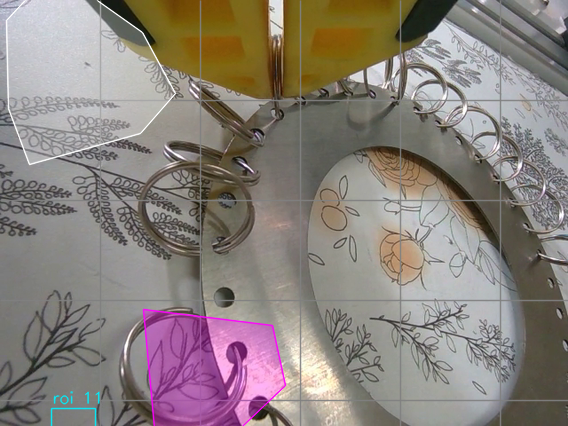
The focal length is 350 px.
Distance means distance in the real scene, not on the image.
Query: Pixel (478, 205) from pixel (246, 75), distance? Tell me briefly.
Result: Straight-line distance, pixel (478, 205) to pixel (246, 75): 4.1 inches.
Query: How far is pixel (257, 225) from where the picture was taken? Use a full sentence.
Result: From the lens, pixel (257, 225) is about 3.4 inches away.
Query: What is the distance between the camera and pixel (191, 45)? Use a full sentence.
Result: The camera depth at pixel (191, 45) is 2.7 inches.
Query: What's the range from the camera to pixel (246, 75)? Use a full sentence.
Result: Measured from the camera, pixel (246, 75) is 3.0 inches away.
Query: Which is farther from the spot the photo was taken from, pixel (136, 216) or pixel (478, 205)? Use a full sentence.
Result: Of pixel (136, 216) and pixel (478, 205), the one farther from the camera is pixel (478, 205).
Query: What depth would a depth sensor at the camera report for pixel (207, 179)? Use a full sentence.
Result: The z-distance from the camera to pixel (207, 179) is 3.4 inches.
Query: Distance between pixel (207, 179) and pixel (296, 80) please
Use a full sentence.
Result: The actual distance between pixel (207, 179) and pixel (296, 80) is close to 1.2 inches.
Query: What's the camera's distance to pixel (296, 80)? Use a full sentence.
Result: Pixel (296, 80) is at a depth of 3.1 inches.
